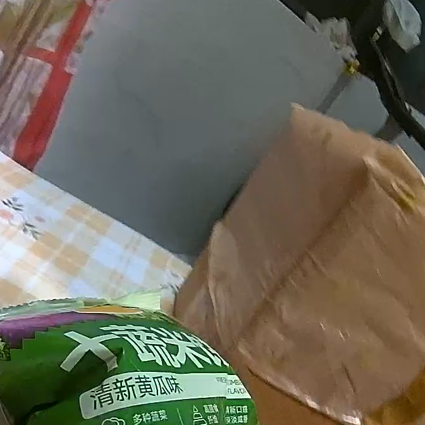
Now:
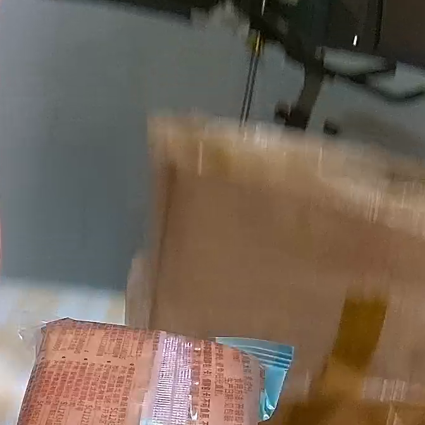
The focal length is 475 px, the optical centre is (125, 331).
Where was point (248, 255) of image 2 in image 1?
[379, 286]
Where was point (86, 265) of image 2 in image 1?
[106, 198]
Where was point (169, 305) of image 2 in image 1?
[288, 300]
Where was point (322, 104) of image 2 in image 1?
hidden
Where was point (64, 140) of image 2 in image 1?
[141, 74]
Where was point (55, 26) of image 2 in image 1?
out of view
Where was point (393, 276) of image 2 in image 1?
out of view
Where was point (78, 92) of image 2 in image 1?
[174, 36]
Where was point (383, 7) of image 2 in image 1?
out of view
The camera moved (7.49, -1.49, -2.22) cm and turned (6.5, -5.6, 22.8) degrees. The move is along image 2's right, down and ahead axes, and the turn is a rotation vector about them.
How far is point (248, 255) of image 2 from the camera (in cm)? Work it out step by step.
Same point in image 1: (379, 286)
Lens distortion: too large to triangulate
Estimated depth: about 23.2 cm
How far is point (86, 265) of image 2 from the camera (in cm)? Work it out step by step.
Same point in image 1: (106, 198)
Lens distortion: too large to triangulate
Estimated depth: about 142.5 cm
